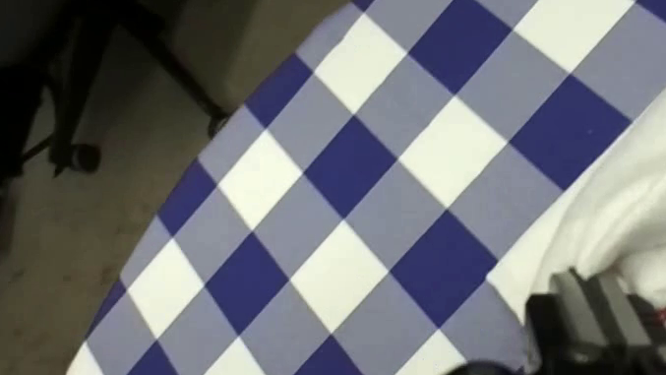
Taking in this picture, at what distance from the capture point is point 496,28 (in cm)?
37.5

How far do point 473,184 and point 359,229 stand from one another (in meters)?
0.07

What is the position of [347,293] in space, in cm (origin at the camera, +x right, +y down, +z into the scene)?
(0.8, 5.6, 38.1)

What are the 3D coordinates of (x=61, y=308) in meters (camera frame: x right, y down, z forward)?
(-0.593, 0.273, 1.702)

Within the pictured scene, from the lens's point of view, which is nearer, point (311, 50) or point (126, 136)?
point (311, 50)

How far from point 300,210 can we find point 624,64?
0.625 ft

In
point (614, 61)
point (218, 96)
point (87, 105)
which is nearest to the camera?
point (614, 61)

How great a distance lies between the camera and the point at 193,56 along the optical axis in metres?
1.71

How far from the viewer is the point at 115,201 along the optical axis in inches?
66.79

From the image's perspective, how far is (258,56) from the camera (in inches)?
62.78

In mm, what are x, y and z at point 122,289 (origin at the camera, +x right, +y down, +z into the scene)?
(-131, 66, 480)

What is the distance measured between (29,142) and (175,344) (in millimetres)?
1669

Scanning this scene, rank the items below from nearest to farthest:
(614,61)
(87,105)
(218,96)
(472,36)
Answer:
(614,61), (472,36), (218,96), (87,105)

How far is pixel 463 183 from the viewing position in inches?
14.13

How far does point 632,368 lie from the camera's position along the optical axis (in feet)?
0.41

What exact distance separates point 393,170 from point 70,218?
4.993 ft

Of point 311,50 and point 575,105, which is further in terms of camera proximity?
point 311,50

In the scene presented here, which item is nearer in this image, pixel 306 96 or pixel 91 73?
pixel 306 96

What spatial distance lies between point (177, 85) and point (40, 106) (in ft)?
1.55

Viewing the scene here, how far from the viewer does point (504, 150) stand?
1.152ft

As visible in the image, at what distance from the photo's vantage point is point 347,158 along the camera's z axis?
0.41 metres

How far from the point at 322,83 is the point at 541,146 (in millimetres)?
145

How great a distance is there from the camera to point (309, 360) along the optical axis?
38.2 centimetres
